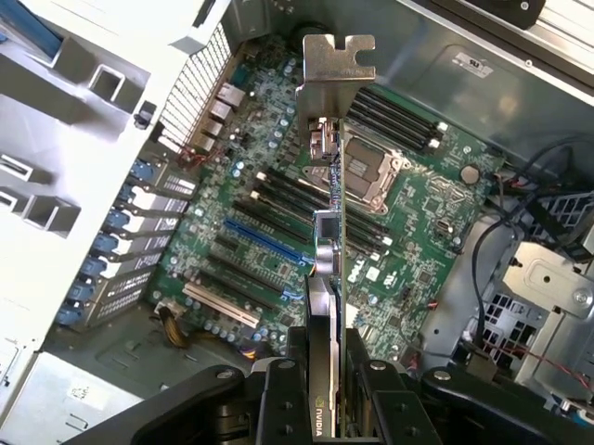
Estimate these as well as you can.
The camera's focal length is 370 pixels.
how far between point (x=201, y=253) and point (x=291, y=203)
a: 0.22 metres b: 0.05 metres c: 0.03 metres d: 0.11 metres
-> d
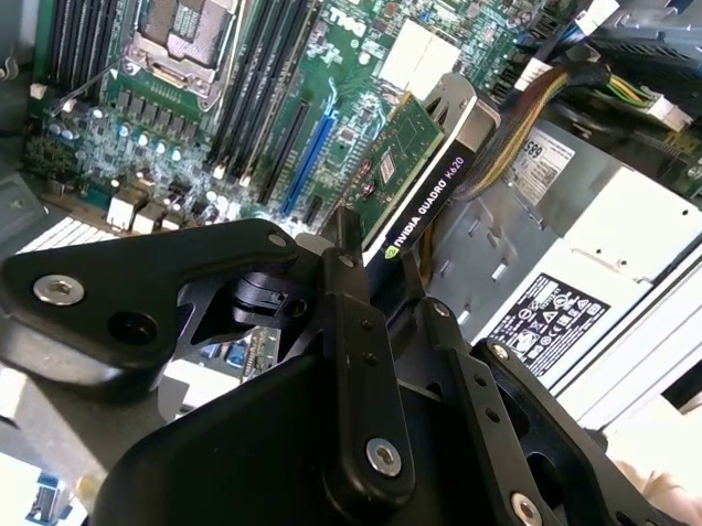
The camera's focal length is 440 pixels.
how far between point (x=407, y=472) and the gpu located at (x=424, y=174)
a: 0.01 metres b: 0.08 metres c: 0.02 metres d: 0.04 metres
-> b
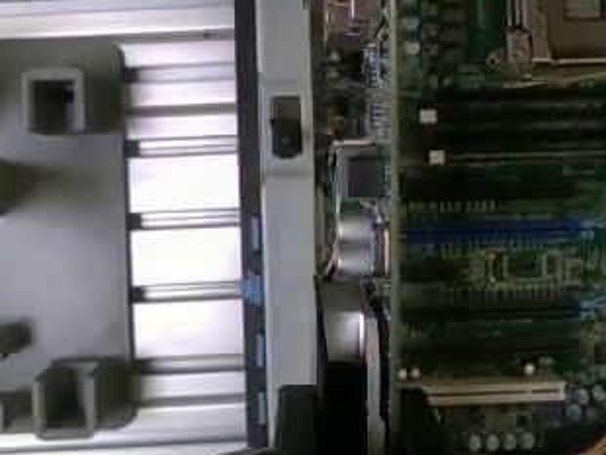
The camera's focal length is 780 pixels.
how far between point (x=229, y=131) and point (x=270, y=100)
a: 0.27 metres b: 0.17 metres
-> b
